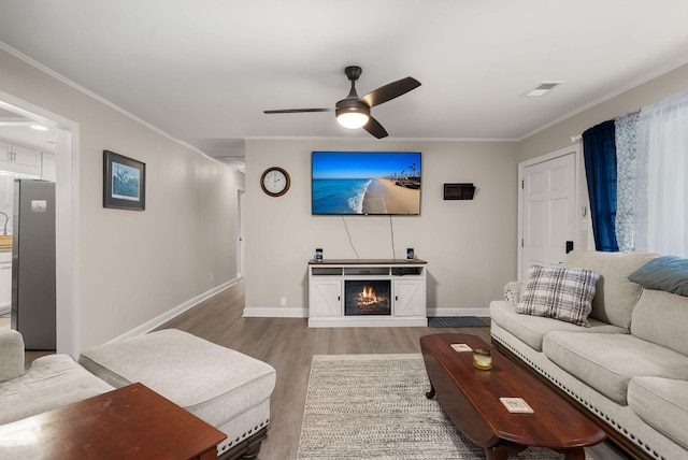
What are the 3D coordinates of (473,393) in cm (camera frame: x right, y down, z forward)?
(64, 81, 158)

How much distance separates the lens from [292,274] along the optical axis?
4449 millimetres

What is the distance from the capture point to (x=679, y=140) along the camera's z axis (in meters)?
2.40

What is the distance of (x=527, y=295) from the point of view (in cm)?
275

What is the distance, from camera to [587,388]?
188 cm

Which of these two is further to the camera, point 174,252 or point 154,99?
point 174,252

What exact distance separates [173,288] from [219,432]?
12.7 ft

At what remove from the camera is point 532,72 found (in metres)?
2.59

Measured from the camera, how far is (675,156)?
243 centimetres

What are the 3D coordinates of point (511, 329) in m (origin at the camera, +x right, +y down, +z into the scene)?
(1.40, 0.83, 2.67)

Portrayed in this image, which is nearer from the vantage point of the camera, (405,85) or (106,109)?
(405,85)

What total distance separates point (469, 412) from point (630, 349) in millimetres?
1199

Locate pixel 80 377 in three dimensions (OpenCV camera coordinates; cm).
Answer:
(-132, 74, 160)

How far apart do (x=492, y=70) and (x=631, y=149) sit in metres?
1.45

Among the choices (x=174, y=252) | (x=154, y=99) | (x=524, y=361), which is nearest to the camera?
(x=524, y=361)

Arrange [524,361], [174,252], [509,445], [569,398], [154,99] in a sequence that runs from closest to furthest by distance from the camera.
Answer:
[509,445] < [569,398] < [524,361] < [154,99] < [174,252]

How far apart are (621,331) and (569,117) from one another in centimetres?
241

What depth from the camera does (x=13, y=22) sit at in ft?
6.36

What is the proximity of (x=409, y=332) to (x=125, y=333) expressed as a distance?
3154 millimetres

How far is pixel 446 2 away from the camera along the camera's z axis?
1777 mm

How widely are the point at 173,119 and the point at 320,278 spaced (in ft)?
8.43

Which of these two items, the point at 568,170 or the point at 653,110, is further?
the point at 568,170

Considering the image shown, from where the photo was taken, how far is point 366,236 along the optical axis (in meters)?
4.46
